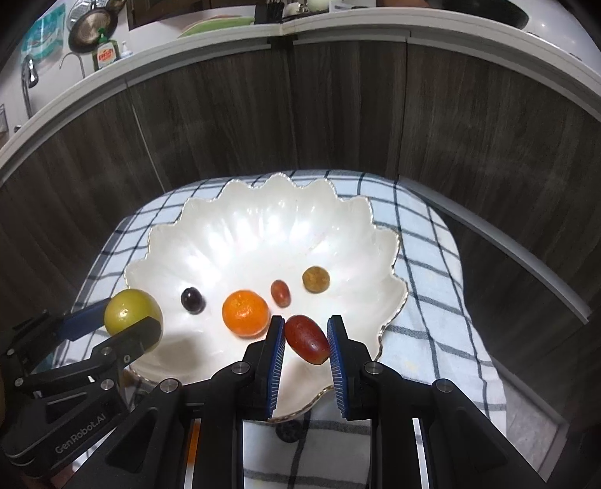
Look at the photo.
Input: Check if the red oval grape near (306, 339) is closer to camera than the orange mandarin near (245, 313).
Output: Yes
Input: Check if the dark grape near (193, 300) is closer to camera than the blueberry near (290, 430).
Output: No
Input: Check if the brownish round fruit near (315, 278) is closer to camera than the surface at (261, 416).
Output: No
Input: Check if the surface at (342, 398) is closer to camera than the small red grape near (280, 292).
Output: Yes
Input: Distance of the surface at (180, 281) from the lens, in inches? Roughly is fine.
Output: About 10 in
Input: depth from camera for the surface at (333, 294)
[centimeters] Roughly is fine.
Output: About 24 cm
